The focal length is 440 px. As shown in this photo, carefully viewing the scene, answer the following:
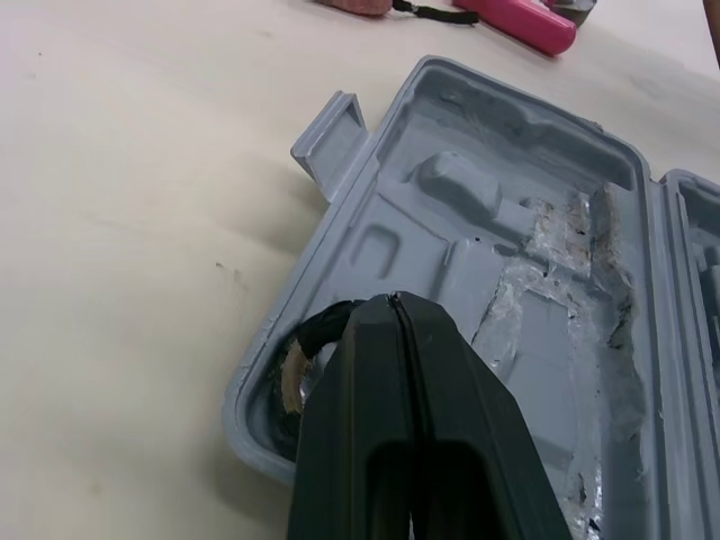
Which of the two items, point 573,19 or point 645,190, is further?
point 573,19

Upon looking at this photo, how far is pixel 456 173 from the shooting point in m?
0.171

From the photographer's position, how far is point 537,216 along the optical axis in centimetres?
18.4

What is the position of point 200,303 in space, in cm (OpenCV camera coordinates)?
(-4.9, 0.9, 13.9)

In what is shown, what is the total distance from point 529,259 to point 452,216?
0.034 m

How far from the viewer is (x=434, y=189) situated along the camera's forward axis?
17.4 cm

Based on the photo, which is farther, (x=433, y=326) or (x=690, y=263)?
(x=690, y=263)

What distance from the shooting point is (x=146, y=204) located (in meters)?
0.155

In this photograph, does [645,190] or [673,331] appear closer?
[673,331]

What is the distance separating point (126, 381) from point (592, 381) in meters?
0.146

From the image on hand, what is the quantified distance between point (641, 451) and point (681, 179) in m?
0.141

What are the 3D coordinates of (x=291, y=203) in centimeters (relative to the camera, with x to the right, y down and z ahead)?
(-2.4, -2.7, 16.9)

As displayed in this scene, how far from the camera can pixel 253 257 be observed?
15.2cm

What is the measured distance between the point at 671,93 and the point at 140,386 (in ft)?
1.202

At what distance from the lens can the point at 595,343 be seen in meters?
0.157

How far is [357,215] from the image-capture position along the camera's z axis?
0.157 metres

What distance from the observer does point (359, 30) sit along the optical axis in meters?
0.255

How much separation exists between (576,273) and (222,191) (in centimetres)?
14.1

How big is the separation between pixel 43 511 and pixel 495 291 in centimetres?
14.3

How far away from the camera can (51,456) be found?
0.357ft

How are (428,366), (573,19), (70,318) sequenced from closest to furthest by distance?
(428,366) → (70,318) → (573,19)

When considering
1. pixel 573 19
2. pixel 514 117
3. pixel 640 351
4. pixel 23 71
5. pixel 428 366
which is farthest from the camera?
pixel 573 19

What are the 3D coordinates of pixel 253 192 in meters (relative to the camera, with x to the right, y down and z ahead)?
(-0.039, -0.031, 0.168)
